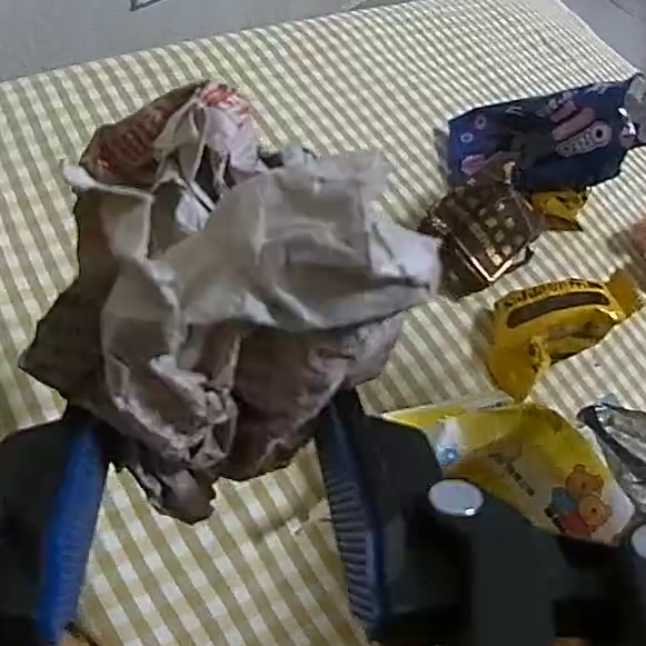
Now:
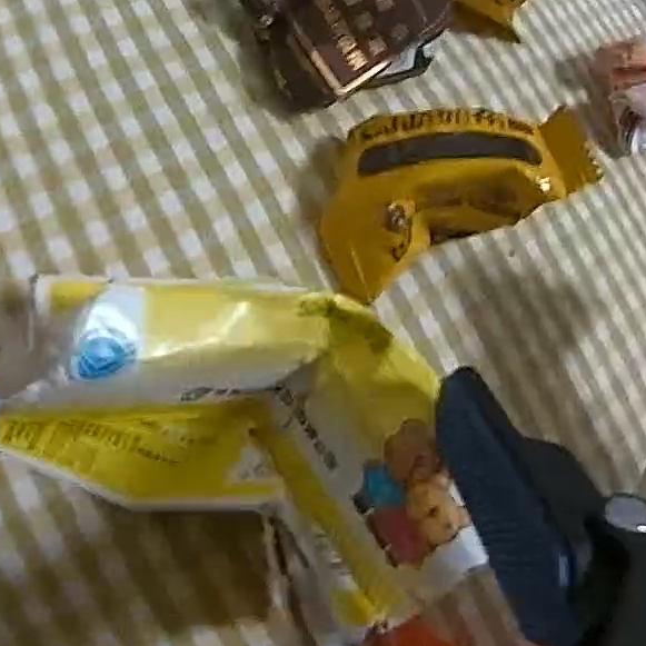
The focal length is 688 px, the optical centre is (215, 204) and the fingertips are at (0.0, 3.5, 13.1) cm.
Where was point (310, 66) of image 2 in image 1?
[471, 266]
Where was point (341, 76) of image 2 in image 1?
[490, 270]
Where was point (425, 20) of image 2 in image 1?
[532, 230]
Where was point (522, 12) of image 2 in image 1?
[583, 211]
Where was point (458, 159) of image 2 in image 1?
[564, 309]
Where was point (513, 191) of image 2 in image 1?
[596, 324]
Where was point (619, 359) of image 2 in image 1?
out of view
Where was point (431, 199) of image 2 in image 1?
[551, 335]
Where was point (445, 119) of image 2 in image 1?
[552, 288]
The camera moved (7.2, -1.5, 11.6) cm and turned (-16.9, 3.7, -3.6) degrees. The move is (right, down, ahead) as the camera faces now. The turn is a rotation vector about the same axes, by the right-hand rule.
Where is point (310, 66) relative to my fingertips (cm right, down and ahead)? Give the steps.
In image 1: (471, 266)
Lens distortion: too large to triangulate
Depth ≈ 18.5 cm
Right of the camera = (x − centre x) × depth / focal length = (310 − 215) × 18.5 / 688 = 2.6 cm
Down from the camera = (y − centre y) × depth / focal length = (66 − 204) × 18.5 / 688 = -3.7 cm
Offset = (right, down, depth) − fingertips = (2.6, -3.7, 18.5) − (0.0, 3.5, 13.1) = (2.6, -7.2, 5.4) cm
Would the fingertips close on that exact spot? no
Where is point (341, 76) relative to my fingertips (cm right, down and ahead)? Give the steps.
In image 1: (490, 270)
Lens distortion: too large to triangulate
Depth ≈ 18.5 cm
Right of the camera = (x − centre x) × depth / focal length = (341 − 215) × 18.5 / 688 = 3.4 cm
Down from the camera = (y − centre y) × depth / focal length = (76 − 204) × 18.5 / 688 = -3.4 cm
Offset = (right, down, depth) − fingertips = (3.4, -3.4, 18.5) − (0.0, 3.5, 13.1) = (3.4, -6.9, 5.4) cm
Would the fingertips close on that exact spot? no
